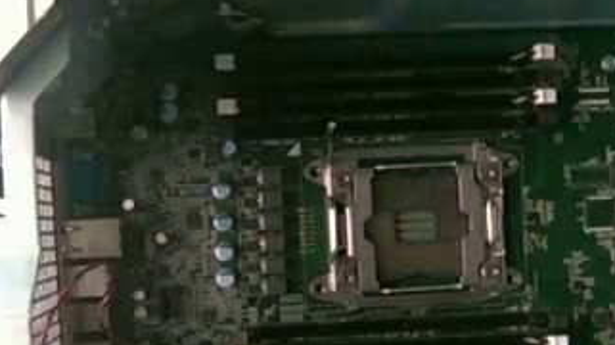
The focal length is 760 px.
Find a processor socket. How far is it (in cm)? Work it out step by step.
Pixel: (414, 211)
Endpoints: (328, 228), (502, 223)
Size in the image = √((502 − 328)² + (228 − 223)²) = 174 px
Physical size ≈ 8.3 cm
Distance from the camera = focal length × physical size ÷ size in the image = 760 × 8.3 ÷ 174 = 36.3 cm
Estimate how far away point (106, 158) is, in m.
0.355
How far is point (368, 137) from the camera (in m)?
0.360
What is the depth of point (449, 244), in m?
0.359
